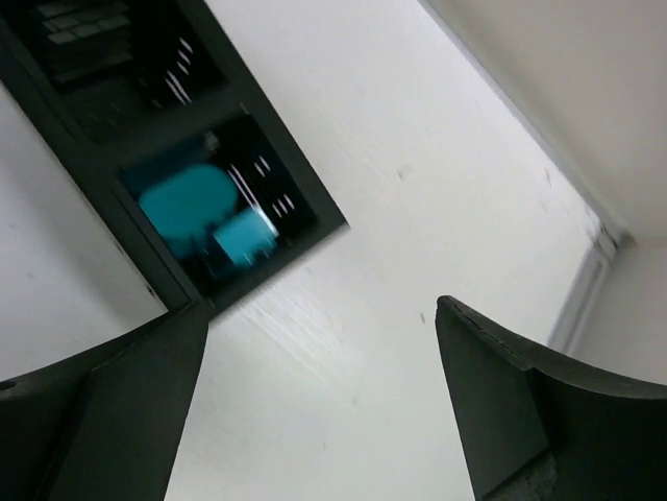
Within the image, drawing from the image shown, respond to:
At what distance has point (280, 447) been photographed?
1.104 feet

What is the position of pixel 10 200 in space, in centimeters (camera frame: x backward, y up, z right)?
(-27.9, 3.6, -22.3)

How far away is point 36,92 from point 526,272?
47.5 centimetres

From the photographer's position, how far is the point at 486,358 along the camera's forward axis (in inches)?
3.94

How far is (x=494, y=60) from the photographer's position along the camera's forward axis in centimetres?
49.8

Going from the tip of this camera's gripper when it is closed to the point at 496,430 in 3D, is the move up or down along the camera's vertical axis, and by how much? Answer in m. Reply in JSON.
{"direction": "down", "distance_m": 0.022}

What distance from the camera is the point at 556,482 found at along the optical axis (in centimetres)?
7.1

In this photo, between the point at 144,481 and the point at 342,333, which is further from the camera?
the point at 342,333

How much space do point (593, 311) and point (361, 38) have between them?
1.502ft

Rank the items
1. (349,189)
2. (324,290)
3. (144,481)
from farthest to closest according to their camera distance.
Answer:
(349,189)
(324,290)
(144,481)

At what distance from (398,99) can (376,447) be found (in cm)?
34.4

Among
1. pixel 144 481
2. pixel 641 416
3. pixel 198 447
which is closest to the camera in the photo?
pixel 641 416

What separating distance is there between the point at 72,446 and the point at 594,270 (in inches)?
24.86

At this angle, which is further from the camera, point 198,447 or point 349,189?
point 349,189

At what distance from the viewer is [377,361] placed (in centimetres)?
38.3

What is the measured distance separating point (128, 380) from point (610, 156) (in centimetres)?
59.6

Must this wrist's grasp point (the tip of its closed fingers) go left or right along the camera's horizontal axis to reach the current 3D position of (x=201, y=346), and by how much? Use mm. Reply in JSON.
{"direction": "left", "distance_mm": 42}

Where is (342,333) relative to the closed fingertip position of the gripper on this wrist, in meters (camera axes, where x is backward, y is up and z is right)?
(-0.223, -0.053, 0.011)

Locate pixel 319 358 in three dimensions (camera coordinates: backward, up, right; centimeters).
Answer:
(-36.0, -9.1, -1.4)

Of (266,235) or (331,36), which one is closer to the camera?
(266,235)

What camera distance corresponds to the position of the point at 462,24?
1.595 feet

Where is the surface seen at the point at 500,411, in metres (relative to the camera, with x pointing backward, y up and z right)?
(-0.092, -0.035, 0.037)

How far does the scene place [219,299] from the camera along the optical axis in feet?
0.67

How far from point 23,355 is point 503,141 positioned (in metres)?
0.51

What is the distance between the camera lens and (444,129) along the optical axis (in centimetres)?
45.4

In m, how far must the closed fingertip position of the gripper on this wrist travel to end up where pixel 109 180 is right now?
0.12

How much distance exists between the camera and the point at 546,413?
72 millimetres
